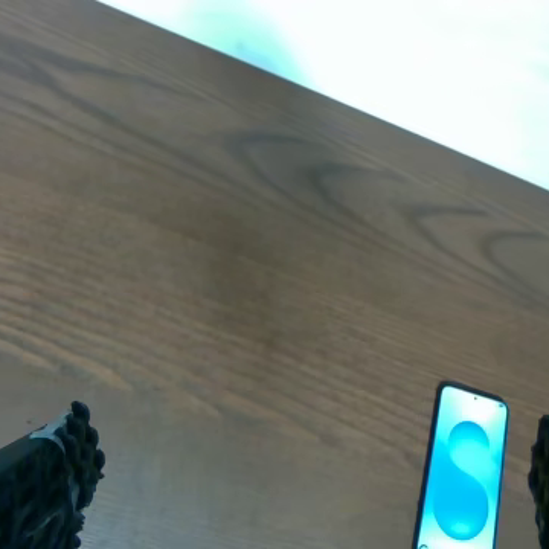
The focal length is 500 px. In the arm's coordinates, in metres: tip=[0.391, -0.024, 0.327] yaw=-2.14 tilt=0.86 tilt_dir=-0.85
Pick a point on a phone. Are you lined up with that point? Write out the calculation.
Phone: pixel (470, 420)
Spot straight below the gripper: (187, 458)
Gap right in the image: about 0.256 m
Gap up in the image: about 0.036 m
Image right, in the arm's axes = (cos(yaw), sin(yaw)) = (cos(-2.14), sin(-2.14)) = (-0.539, -0.842)
Image up, in the arm's axes = (-sin(yaw), cos(yaw)) = (0.842, -0.539)
Move = gap right * image right + gap up * image up = 0.256 * (-0.539, -0.842) + 0.036 * (0.842, -0.539) = (-0.108, -0.235) m
New position = tip + move = (0.391, -0.024) + (-0.108, -0.235) = (0.283, -0.259) m
Distance to move = sqrt((-0.108)^2 + (-0.235)^2) = 0.259 m
Lined up (within 0.02 m)? 0.259 >= 0.02, so no
